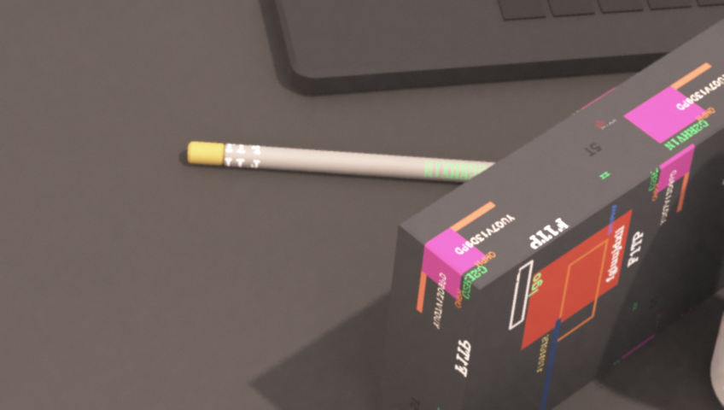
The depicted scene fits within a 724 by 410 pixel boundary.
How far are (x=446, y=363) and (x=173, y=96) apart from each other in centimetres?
19.9

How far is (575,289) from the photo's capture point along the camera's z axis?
897 mm

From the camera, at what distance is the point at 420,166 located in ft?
3.30

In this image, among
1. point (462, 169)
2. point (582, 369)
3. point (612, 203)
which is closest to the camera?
point (612, 203)

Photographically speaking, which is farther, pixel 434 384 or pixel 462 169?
pixel 462 169

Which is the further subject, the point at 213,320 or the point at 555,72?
the point at 555,72

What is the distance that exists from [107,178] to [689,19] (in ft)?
0.76

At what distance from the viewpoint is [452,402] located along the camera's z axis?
0.89m

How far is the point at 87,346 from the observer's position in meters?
0.94

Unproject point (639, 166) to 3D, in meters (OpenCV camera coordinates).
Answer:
(0.088, -0.012, 0.890)

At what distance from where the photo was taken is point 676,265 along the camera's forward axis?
942mm

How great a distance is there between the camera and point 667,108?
909 millimetres

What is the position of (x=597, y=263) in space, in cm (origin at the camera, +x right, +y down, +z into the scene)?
(7.5, 1.9, 89.7)

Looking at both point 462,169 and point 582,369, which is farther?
point 462,169

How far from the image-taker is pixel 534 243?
86.3cm

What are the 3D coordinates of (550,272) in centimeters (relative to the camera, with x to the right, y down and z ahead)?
(5.9, 2.1, 87.6)

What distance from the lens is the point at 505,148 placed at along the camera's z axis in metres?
1.02

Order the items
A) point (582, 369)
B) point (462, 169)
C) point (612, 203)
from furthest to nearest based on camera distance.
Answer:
point (462, 169) > point (582, 369) > point (612, 203)

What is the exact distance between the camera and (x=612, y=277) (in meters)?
0.91

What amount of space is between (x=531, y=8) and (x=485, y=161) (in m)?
0.07

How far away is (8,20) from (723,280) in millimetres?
285

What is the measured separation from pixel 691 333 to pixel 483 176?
0.412ft

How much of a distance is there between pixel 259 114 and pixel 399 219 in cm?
7.1
